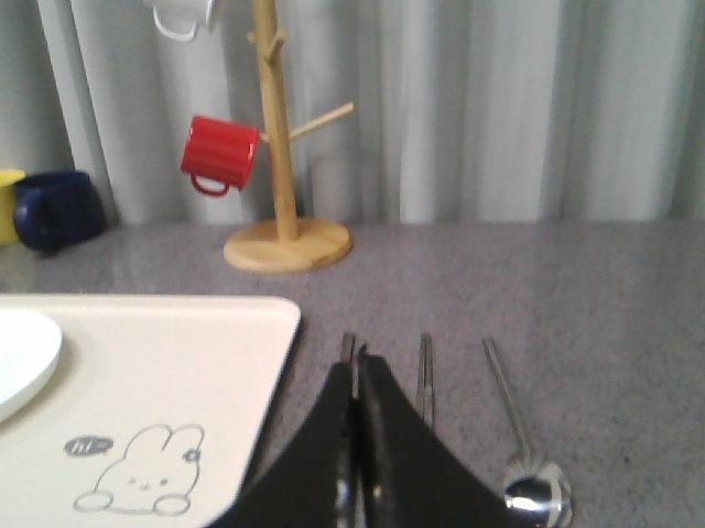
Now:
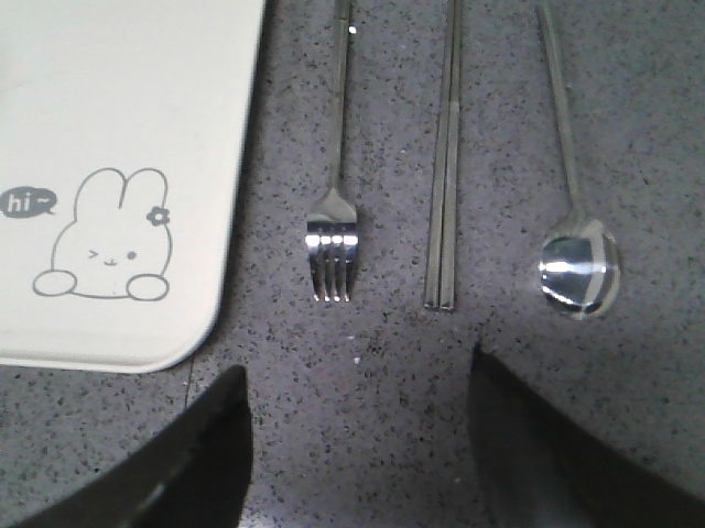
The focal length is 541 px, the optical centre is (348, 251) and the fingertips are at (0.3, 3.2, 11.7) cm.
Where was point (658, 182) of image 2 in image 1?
[590, 439]
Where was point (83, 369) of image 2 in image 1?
out of view
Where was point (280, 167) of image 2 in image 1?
[294, 426]
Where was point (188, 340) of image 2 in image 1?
out of view
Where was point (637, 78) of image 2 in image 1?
[561, 378]
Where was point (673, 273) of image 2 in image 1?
[617, 501]
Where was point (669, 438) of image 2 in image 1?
out of view
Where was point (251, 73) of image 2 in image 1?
[280, 370]
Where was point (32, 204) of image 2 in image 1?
[92, 447]
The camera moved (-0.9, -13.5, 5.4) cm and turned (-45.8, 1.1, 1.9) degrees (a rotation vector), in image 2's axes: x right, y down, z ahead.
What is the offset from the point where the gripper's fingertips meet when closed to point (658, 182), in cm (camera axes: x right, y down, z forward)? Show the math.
In image 1: (590, 439)
Lens distortion: small
With the camera's turn undone = (590, 439) rotated by (45.8, -1.1, -1.9) degrees = (590, -29)
Disparity in y = -29 − 182 = -211 px
Pixels from centre = -29 − 251 = -280 px
Depth = (focal length × move down − pixels from centre × move ahead) / disparity = (541 × (-13.5) − (-280) × 5.4) / (-211) = (-7303.5 − (-1512)) / (-211) = -5791.5 / (-211) = 27.4 cm
Right of the camera ≈ 15.5 cm
Down from the camera ≈ -3.5 cm
Offset = (right, down, depth) − fingertips = (15.5, -3.5, 27.4) − (0.3, 3.2, 11.7) = (15.2, -6.7, 15.7) cm
If I closed now, would that point be between the fingertips? no
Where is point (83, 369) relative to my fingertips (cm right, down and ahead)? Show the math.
In image 1: out of view, so can't triangulate
Estimated depth ≈ 23.8 cm
Right of the camera = (x − centre x) × depth / focal length = (83 − 348) × 23.8 / 541 = -11.7 cm
Down from the camera = (y − centre y) × depth / focal length = (369 − 251) × 23.8 / 541 = 5.2 cm
Offset = (right, down, depth) − fingertips = (-11.7, 5.2, 23.8) − (0.3, 3.2, 11.7) = (-12.0, 2.0, 12.1) cm
If I closed now, would that point be between the fingertips? no
